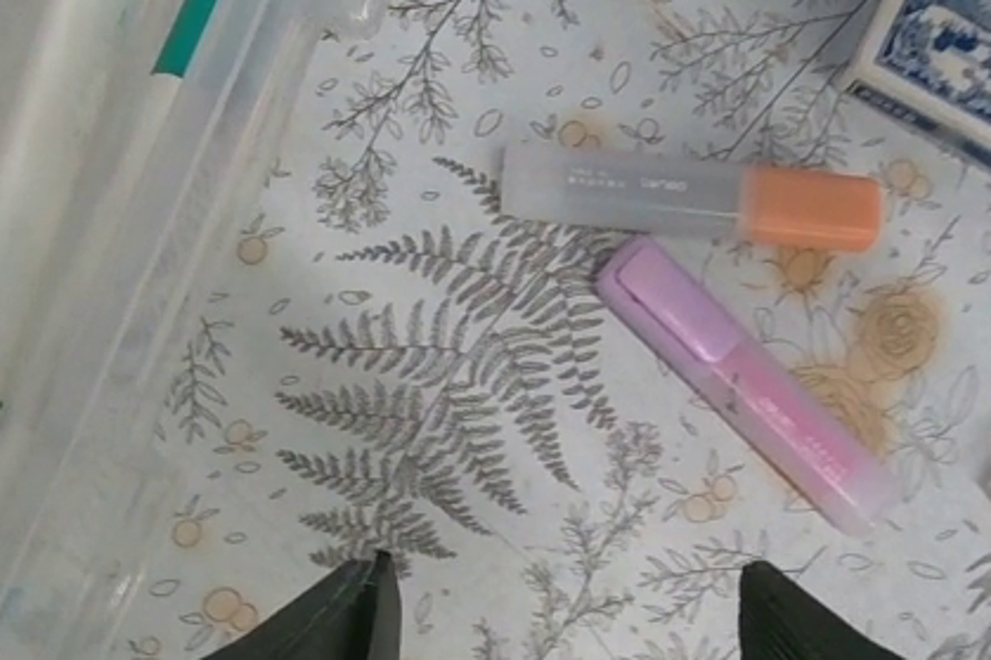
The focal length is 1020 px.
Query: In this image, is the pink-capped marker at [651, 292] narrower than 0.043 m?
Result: Yes.
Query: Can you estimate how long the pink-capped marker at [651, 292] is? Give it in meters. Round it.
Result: 0.12 m.
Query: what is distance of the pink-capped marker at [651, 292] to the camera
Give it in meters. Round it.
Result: 0.31 m.
